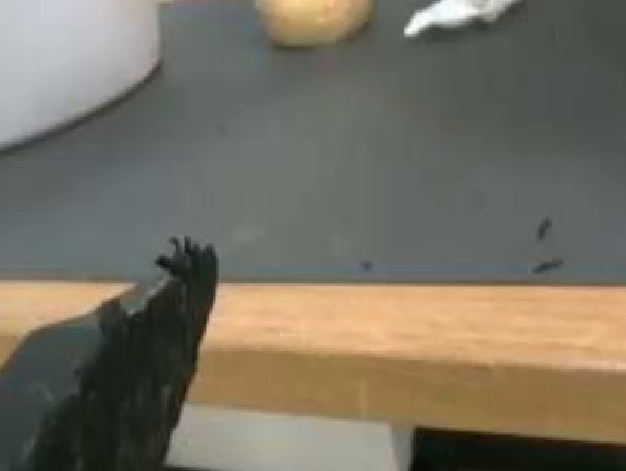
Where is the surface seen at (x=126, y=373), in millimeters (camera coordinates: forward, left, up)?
(104, 24, -14)

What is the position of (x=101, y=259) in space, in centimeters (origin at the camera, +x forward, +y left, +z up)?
(35.1, 9.3, -0.9)

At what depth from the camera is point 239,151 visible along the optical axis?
40.4 centimetres

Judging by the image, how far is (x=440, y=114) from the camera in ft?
1.254

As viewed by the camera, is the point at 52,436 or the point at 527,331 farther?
the point at 527,331

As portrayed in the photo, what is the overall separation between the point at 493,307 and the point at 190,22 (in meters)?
0.458

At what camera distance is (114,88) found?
50.1 centimetres

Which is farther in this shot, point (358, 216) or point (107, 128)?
point (107, 128)

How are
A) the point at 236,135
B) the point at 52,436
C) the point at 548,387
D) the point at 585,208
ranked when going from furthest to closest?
the point at 236,135
the point at 585,208
the point at 548,387
the point at 52,436

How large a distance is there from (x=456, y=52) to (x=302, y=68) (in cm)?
10.1

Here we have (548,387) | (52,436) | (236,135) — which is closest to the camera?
(52,436)

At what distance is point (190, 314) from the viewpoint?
122 mm

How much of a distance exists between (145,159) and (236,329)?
0.172 m

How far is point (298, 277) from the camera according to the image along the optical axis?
29.2cm

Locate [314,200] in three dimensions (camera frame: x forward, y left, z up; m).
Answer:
(0.340, -0.002, 0.012)

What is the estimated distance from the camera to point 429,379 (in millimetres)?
236

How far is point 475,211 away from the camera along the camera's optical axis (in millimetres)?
297

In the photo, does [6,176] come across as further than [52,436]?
Yes

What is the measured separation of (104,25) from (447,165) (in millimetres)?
254

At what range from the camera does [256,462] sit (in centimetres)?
140.4

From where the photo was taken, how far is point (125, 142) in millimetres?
447

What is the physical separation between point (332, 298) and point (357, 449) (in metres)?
1.083

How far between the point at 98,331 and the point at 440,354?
150 millimetres
